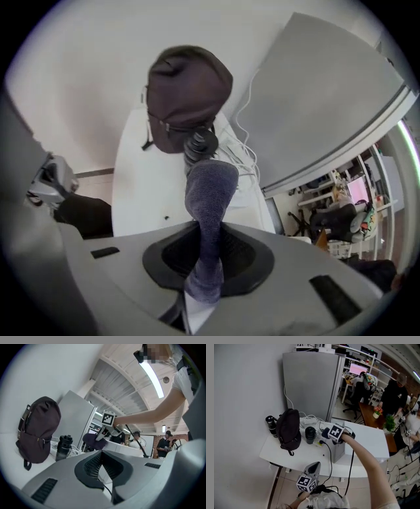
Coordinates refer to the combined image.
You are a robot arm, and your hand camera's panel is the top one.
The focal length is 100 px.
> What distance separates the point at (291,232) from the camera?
It's 111.3 cm away.
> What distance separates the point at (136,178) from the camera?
It's 32.1 cm away.
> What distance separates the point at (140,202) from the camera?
It's 29.0 cm away.
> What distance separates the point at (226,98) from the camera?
It's 26.0 cm away.
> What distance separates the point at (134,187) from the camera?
It's 30.6 cm away.
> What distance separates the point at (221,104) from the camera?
It's 27.6 cm away.
